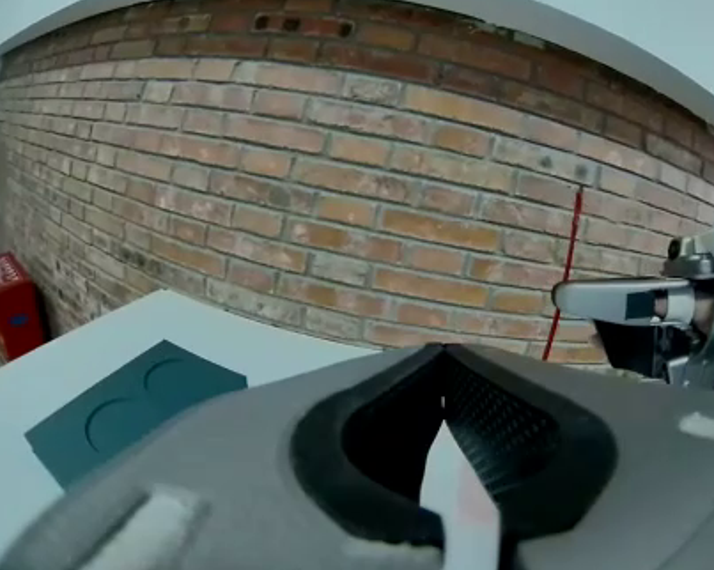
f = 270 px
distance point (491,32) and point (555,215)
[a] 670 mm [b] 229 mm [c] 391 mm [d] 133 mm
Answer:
[c]
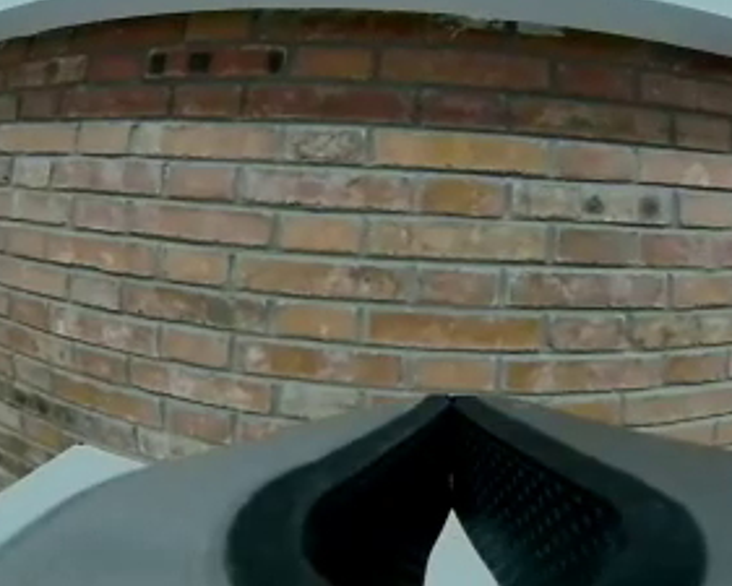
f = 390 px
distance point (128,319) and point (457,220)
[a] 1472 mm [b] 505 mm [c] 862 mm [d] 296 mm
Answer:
[b]
